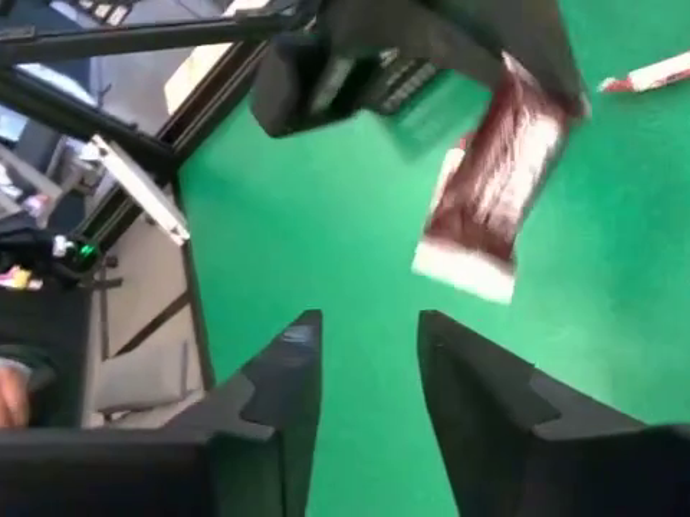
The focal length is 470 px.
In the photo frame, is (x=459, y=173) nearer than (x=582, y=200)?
Yes

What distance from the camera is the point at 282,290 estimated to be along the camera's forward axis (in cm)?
41.1

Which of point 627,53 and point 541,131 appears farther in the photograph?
point 627,53

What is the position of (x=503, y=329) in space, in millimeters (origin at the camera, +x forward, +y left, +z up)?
(283, -96, -43)

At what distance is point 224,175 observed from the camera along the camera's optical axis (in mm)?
521

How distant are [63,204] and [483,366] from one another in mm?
2814

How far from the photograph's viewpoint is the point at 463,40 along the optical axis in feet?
0.53

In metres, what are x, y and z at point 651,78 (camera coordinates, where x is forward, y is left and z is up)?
(0.255, -0.168, 0.098)

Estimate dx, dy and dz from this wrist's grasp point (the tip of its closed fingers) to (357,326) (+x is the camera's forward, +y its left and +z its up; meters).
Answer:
(0.241, 0.000, -0.032)

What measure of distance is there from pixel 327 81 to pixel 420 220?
0.16 metres

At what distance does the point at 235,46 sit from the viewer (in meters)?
0.54

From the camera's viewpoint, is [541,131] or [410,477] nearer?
[541,131]

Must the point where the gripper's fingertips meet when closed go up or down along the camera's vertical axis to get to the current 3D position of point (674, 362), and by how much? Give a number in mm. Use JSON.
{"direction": "down", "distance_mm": 32}

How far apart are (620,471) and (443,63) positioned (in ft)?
0.48

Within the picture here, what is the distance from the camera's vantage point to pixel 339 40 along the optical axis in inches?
7.10

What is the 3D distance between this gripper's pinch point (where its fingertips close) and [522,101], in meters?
0.09

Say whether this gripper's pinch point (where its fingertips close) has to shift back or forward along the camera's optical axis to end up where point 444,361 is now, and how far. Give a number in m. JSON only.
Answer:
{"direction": "back", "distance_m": 0.022}

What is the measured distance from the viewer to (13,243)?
0.62 metres

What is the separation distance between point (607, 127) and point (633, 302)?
0.342ft

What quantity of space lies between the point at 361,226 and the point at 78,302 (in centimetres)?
274.6

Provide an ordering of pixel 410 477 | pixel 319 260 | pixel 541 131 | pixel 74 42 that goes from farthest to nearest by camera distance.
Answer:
pixel 74 42 → pixel 319 260 → pixel 410 477 → pixel 541 131

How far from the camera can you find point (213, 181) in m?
0.53

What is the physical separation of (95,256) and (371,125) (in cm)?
48.8

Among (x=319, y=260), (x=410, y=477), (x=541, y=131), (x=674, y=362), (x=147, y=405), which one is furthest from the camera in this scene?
(x=147, y=405)

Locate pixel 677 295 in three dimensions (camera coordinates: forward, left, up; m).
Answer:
(0.233, -0.166, -0.018)

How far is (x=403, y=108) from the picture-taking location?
0.38 metres

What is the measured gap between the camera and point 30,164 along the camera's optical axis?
2.33 meters
